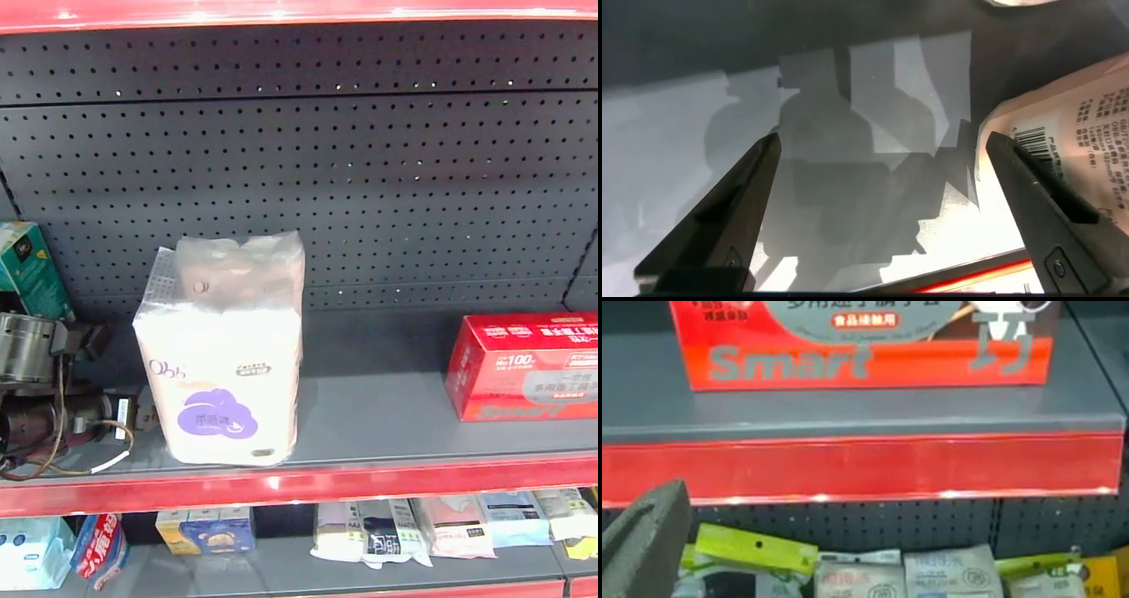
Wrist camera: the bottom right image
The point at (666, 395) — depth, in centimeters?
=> 42
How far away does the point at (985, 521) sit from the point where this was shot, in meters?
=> 0.83
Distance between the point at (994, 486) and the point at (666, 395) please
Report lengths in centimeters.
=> 23
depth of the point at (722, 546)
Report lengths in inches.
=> 31
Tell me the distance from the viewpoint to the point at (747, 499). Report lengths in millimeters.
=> 387
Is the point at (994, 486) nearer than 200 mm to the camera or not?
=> no
